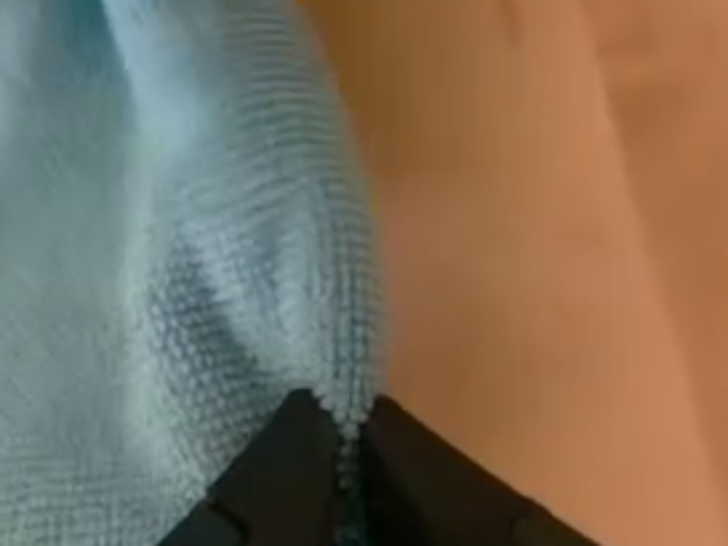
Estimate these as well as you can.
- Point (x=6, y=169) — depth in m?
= 0.128
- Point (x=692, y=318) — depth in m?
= 0.138
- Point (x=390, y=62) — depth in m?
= 0.142
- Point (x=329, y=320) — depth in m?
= 0.106
